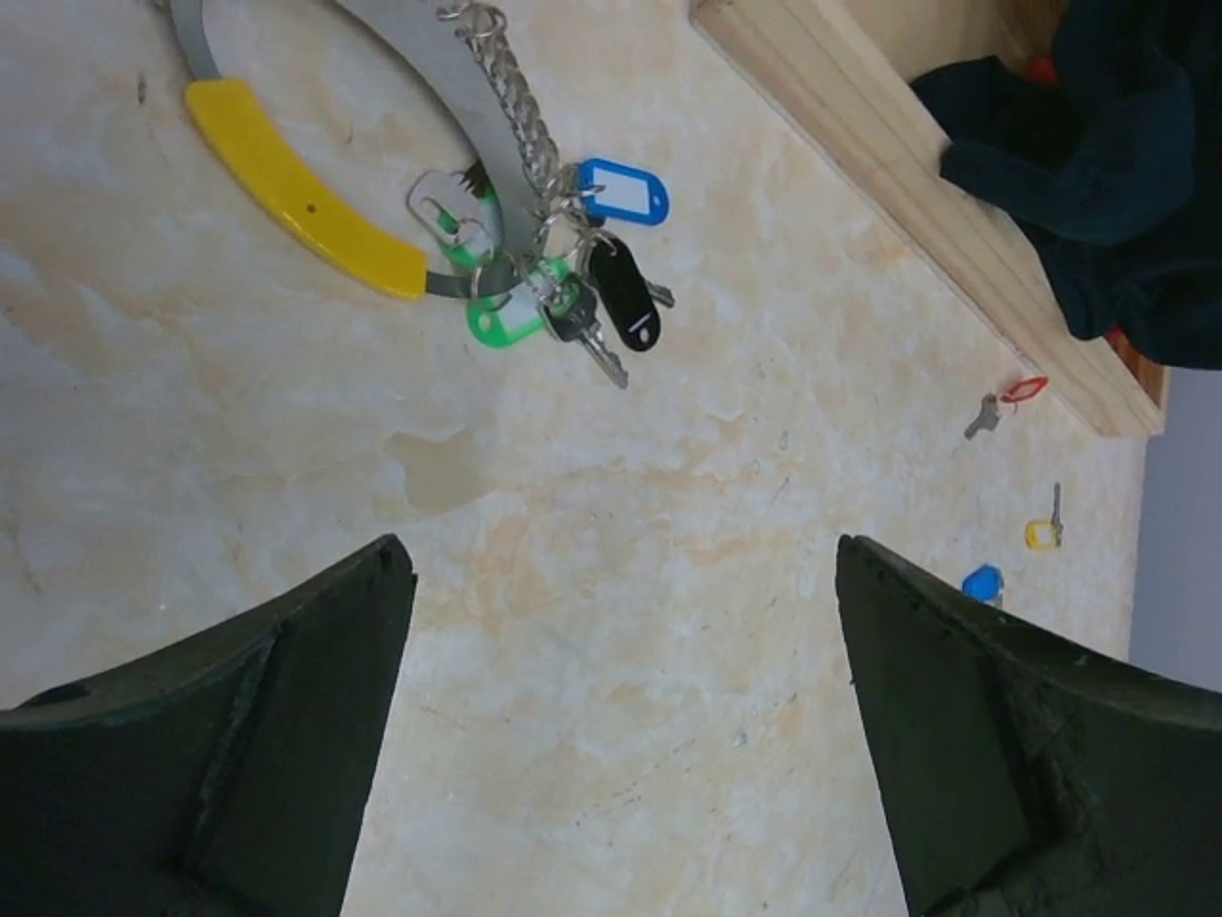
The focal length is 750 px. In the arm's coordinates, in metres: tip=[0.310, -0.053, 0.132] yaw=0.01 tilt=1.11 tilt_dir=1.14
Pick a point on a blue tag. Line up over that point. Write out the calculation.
Blue tag: pixel (631, 191)
Going straight down, the gripper lands at: (388, 541)
Gap right in the picture ≈ 0.094 m
Gap up in the picture ≈ 0.140 m
Picture right, in the arm's axes = (cos(yaw), sin(yaw)) = (cos(0.01), sin(0.01)) = (1.000, 0.010)
Picture up, in the arm's axes = (-sin(yaw), cos(yaw)) = (-0.010, 1.000)
Move = gap right × picture right + gap up × picture up = 0.094 × (1.000, 0.010) + 0.140 × (-0.010, 1.000) = (0.093, 0.141) m
New position = tip + move = (0.310, -0.053) + (0.093, 0.141) = (0.403, 0.088) m
Length of the move = √(0.093² + 0.141²) = 0.169 m
Lined up already (within 0.02 m)? 0.169 ≥ 0.02, so no
